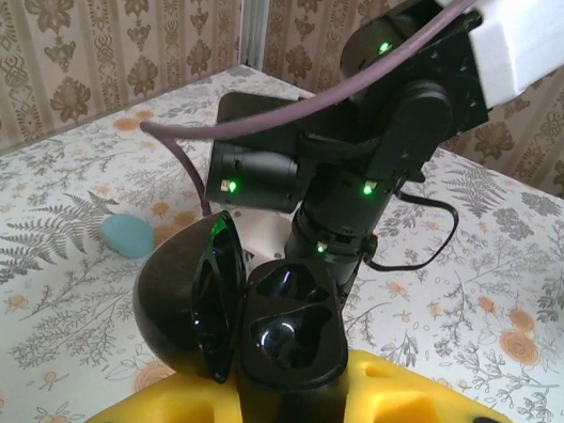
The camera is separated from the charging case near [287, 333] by 3.2 inches.
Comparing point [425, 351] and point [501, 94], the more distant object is point [425, 351].
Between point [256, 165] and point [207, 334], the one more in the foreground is point [207, 334].
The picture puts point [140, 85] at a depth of 29.4 inches.
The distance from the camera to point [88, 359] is 14.0 inches.
